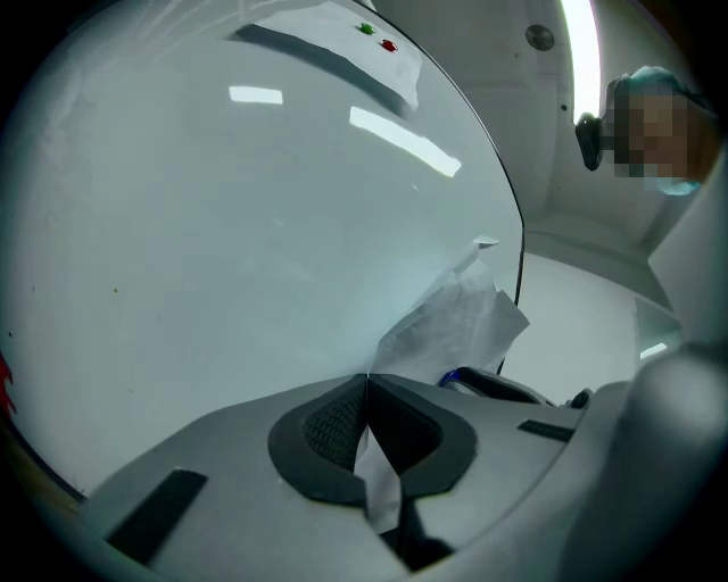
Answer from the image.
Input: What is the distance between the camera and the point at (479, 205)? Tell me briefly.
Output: Around 21.7 cm.
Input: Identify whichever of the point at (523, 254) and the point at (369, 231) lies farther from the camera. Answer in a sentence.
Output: The point at (523, 254) is farther.
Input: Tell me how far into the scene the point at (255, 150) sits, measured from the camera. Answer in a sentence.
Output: The depth is 7.0 cm.
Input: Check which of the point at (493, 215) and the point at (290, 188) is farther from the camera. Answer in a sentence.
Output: The point at (493, 215) is farther.
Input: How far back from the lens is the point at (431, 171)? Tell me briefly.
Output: Roughly 15.2 cm from the viewpoint.
